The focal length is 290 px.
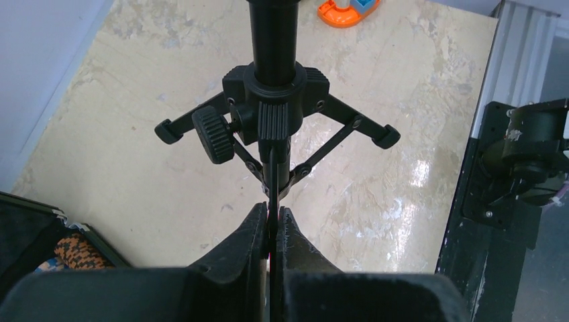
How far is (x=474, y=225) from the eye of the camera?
1.436 ft

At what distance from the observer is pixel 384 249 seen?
44.2cm

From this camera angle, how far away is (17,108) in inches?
19.50

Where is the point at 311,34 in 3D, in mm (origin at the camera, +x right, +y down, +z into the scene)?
(41, -236, 525)

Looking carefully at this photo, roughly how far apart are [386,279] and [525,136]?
41.7cm

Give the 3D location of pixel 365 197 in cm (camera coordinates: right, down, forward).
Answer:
(12.2, 5.4, 45.9)

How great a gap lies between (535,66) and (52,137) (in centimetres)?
85.2

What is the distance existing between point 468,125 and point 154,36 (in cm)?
58.4

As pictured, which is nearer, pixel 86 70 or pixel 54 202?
pixel 54 202

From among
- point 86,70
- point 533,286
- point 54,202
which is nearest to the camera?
point 533,286

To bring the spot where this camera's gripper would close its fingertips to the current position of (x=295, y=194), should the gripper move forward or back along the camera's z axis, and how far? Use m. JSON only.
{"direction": "forward", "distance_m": 0.317}

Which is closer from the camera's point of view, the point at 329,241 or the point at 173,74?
the point at 329,241

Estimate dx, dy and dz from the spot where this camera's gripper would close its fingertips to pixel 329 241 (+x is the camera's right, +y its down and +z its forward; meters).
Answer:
(0.070, 0.097, 0.299)

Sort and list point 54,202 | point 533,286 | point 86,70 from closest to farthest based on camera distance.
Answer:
point 533,286, point 54,202, point 86,70

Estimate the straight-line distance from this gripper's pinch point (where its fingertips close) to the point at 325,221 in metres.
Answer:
0.32

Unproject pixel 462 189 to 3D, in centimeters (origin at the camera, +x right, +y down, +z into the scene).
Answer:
(27.4, 4.1, 45.1)

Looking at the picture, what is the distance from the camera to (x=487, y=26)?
1.682 feet

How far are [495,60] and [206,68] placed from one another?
50.9 cm

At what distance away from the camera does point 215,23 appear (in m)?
0.54

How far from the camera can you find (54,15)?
1.650ft

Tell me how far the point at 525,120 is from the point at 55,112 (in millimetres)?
734

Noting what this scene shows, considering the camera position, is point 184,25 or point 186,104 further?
point 184,25

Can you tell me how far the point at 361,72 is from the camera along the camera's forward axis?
0.51m

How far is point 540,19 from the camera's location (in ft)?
1.65

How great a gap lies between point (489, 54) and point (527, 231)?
303 mm

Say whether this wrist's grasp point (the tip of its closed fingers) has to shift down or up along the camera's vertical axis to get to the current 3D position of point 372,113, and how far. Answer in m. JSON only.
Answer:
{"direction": "up", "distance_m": 0.109}

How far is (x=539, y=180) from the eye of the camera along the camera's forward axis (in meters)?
0.35
